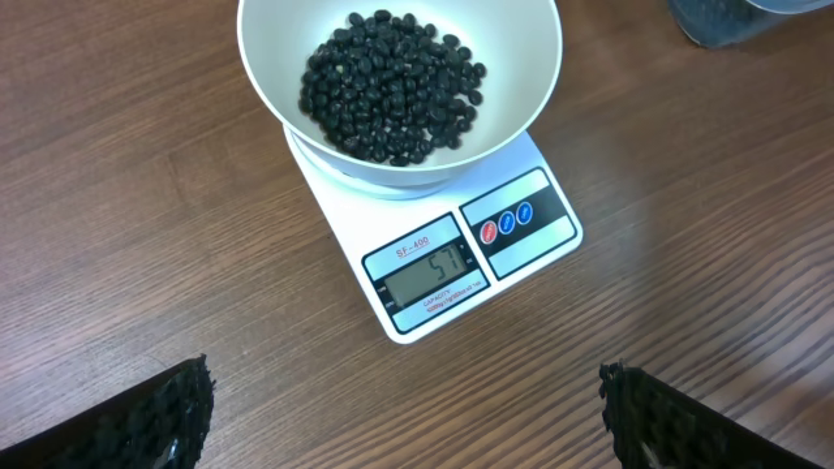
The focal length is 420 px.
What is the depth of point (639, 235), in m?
0.314
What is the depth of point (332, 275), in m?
0.284
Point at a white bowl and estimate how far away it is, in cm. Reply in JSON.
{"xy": [508, 30], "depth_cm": 26.3}
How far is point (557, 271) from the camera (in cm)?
30.1
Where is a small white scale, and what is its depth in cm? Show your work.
Pixel: (441, 246)
Opposite edges: (339, 241), (529, 139)
Size in pixels = sqrt((529 - 339)^2 + (241 - 139)^2) = 216 px
Physical size ≈ 14.8 cm
Depth = focal length * physical size / size in pixels = 420 * 14.8 / 216 = 28.8 cm
